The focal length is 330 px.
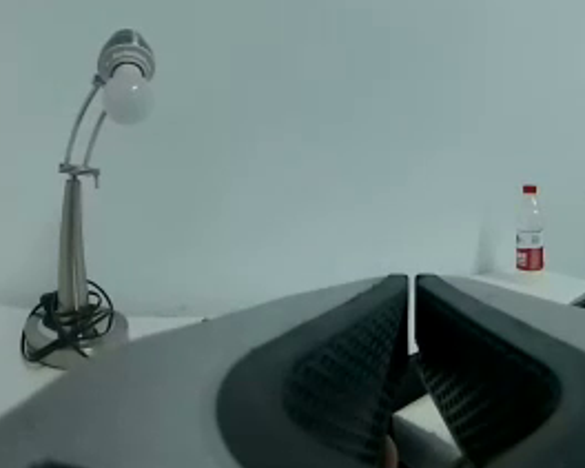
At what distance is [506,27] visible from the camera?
65.7 cm

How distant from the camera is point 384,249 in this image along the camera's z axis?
2.320 ft

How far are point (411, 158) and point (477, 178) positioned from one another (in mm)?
194

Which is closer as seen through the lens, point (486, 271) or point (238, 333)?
point (238, 333)

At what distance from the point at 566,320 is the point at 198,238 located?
624mm

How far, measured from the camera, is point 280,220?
66.2 cm

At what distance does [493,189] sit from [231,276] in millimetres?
625

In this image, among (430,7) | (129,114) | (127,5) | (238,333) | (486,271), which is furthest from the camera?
(486,271)

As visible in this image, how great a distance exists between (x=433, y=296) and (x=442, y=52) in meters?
0.759

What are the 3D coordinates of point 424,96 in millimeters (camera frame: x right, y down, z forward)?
(284, -298, 658)

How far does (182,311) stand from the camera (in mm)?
664

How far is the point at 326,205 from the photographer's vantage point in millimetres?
669

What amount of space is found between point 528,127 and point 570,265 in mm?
475

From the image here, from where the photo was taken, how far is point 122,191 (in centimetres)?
61.2

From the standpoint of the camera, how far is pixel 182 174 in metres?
0.620

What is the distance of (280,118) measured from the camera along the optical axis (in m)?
0.624

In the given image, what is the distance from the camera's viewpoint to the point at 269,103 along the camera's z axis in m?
0.615

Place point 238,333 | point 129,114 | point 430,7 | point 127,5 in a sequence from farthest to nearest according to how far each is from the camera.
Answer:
point 430,7, point 127,5, point 129,114, point 238,333

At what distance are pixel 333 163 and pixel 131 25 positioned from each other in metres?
0.467

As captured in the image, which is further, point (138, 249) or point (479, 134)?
point (479, 134)

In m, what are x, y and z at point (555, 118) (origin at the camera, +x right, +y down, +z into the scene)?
(0.757, -0.295, 0.735)

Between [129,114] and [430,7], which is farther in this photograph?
[430,7]

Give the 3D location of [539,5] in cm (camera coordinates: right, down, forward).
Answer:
(73.3, -66.9, 66.0)
